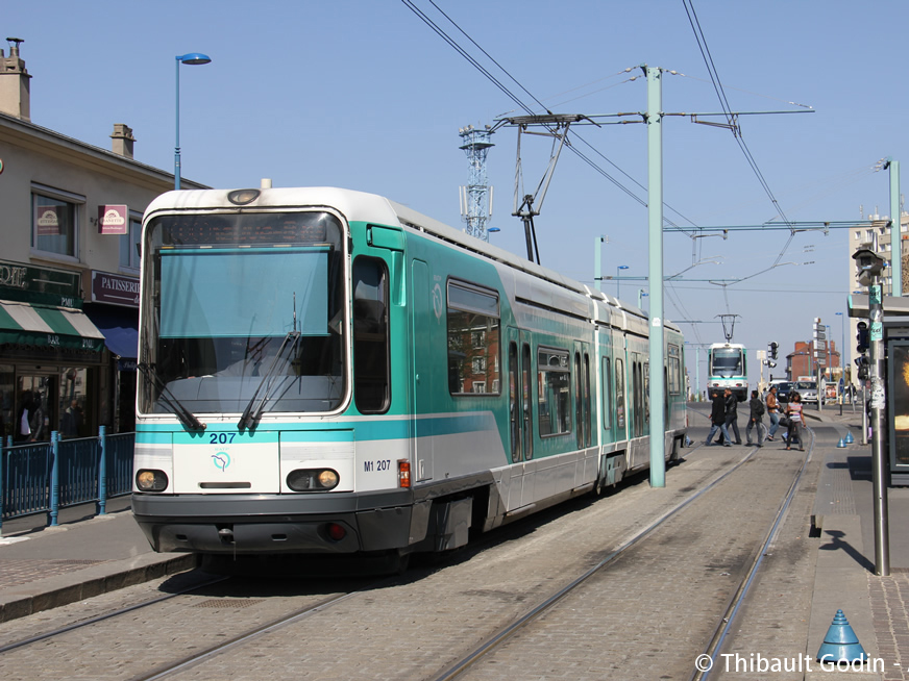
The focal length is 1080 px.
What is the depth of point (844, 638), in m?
6.070
